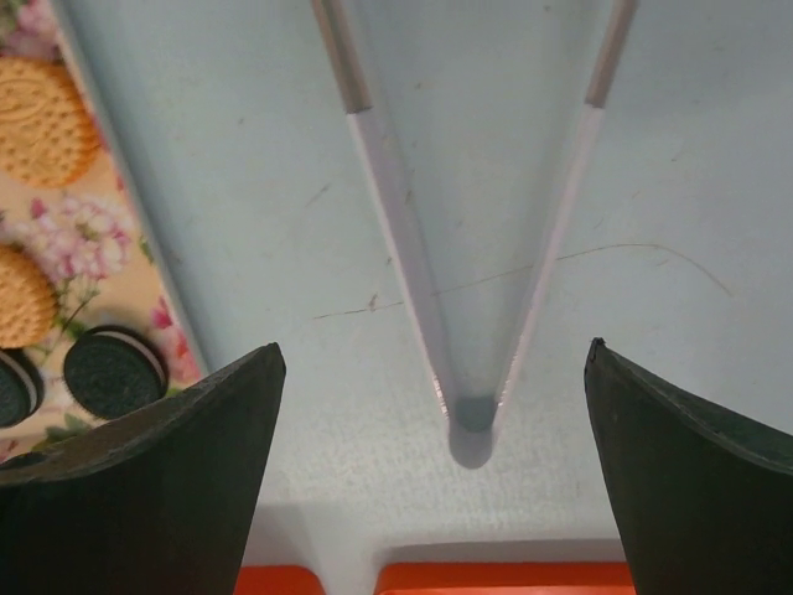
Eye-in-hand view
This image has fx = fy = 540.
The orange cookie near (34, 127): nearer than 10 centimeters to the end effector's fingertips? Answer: Nope.
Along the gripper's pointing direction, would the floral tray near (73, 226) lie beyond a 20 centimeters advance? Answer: Nope.
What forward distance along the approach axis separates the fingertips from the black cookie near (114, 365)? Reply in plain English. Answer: It's 4.3 centimeters.
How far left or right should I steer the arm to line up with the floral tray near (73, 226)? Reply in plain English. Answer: 15.2 centimeters left, more or less.
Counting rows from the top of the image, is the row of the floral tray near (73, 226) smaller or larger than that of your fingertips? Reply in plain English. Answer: The row number is smaller for the floral tray near (73, 226).
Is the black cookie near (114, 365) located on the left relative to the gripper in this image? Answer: Yep.
